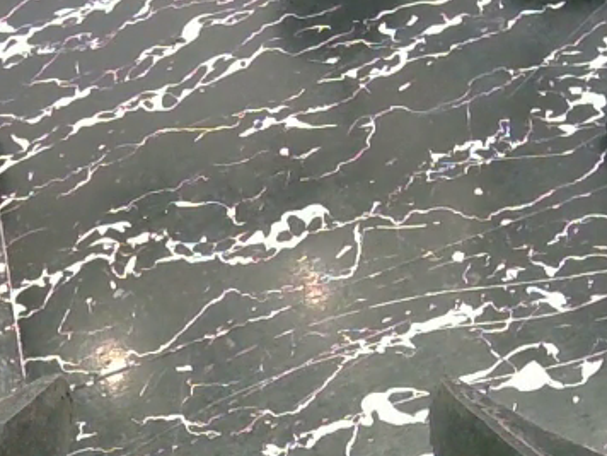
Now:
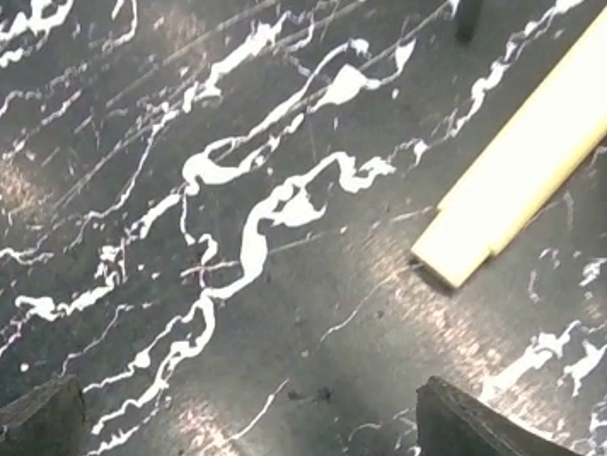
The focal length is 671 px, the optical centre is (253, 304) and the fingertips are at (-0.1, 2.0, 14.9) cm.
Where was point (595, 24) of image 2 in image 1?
out of view
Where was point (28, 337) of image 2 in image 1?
out of view
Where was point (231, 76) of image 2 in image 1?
[427, 336]
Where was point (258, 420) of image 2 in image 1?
out of view
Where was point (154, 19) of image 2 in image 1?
[371, 271]
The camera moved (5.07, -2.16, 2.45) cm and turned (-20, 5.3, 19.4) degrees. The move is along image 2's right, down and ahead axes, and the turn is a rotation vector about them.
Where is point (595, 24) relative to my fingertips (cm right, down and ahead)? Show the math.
In image 1: out of view, so can't triangulate
Depth by eye ≈ 26.2 cm
Right of the camera ≈ 13.6 cm
Down from the camera ≈ -11.0 cm
Offset = (right, down, depth) - fingertips = (13.6, -11.0, 26.2) - (-0.1, 2.0, 14.9) = (13.7, -13.0, 11.3) cm
Is that point where the fingertips would close? no
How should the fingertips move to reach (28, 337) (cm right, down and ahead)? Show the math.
In image 1: out of view, so can't triangulate
Depth by eye ≈ 32.1 cm
Right of the camera = (x - centre x) × depth / focal length = (28 - 253) × 32.1 / 671 = -10.8 cm
Down from the camera = (y - centre y) × depth / focal length = (337 - 304) × 32.1 / 671 = 1.6 cm
Offset = (right, down, depth) - fingertips = (-10.8, 1.6, 32.1) - (-0.1, 2.0, 14.9) = (-10.7, -0.4, 17.2) cm
Is that point where the fingertips would close? no
